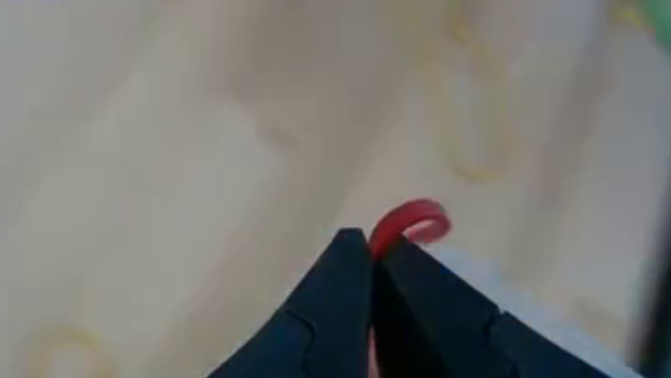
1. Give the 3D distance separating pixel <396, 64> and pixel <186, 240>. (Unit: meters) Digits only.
0.168
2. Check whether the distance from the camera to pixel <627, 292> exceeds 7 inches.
Yes.
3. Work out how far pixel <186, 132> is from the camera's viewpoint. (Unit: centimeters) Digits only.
33.3
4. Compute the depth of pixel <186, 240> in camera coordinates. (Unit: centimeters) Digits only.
31.6
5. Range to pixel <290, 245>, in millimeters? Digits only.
332
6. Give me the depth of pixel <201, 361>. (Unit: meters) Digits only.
0.302
